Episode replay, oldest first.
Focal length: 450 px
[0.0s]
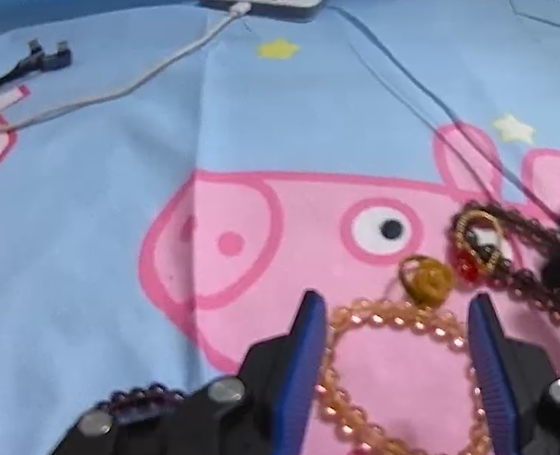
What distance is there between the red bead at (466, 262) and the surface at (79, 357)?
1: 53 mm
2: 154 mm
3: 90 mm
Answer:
2
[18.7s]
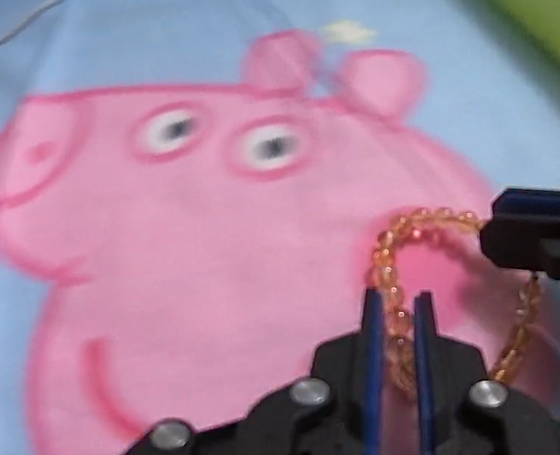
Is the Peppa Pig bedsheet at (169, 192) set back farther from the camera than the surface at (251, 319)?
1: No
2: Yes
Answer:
2
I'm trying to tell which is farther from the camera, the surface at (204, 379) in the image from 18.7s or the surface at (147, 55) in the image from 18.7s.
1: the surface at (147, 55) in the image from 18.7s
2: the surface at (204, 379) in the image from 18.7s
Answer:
1
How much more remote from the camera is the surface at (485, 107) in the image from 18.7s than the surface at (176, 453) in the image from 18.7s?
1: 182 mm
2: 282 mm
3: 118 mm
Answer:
3
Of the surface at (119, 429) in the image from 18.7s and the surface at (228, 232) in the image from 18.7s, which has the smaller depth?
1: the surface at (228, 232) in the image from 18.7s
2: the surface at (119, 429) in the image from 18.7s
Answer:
2
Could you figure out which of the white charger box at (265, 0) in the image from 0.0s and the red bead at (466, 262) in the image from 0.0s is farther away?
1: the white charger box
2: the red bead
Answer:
1
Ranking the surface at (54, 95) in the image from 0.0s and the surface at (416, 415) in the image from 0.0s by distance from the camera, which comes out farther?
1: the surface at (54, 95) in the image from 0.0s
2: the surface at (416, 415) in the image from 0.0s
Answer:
1
